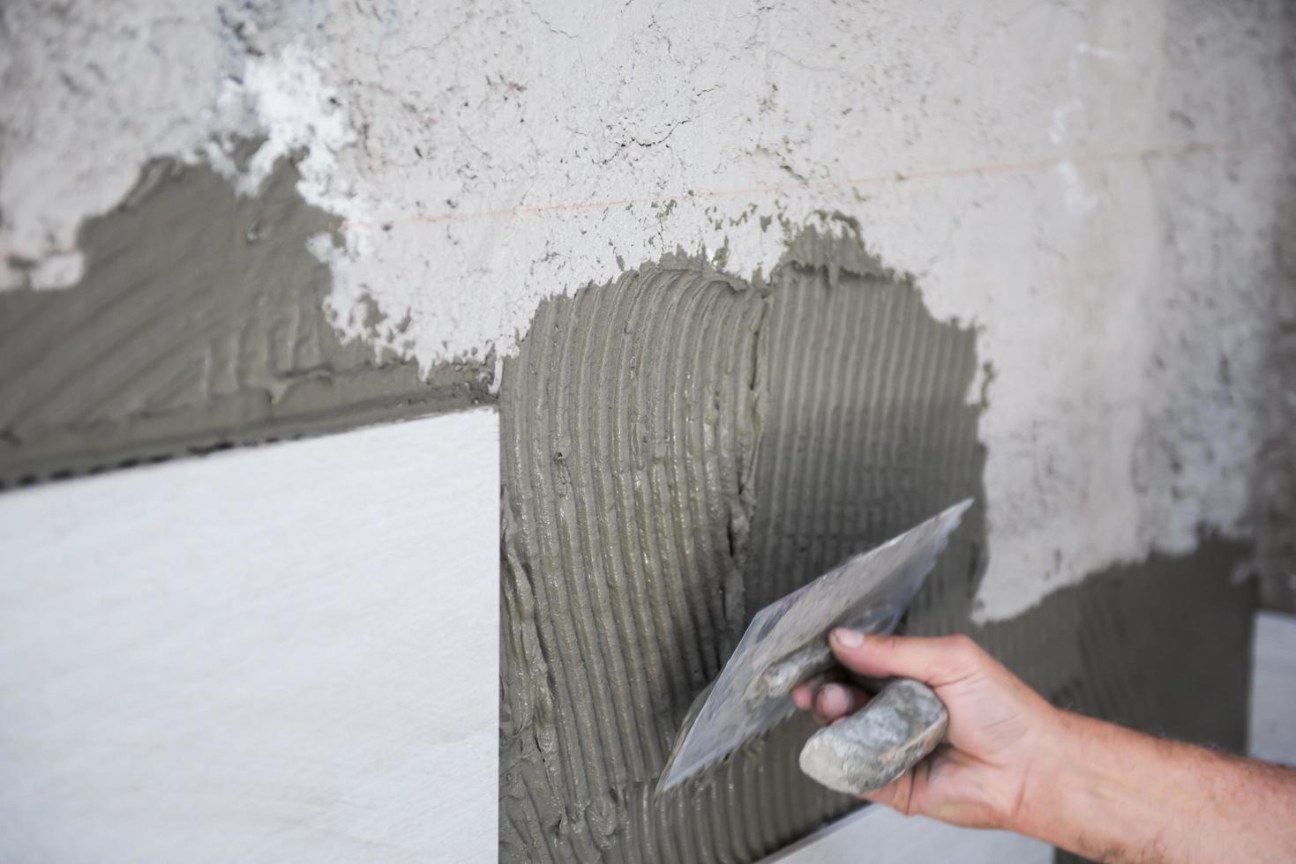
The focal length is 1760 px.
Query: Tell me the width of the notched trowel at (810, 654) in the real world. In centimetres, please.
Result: 12.5 centimetres
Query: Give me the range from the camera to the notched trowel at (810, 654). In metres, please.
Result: 1.049 metres
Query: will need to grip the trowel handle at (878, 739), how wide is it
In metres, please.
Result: 0.044 metres
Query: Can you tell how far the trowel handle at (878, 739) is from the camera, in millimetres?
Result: 1000 millimetres
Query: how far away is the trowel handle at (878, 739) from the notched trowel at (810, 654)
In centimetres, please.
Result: 7.3 centimetres
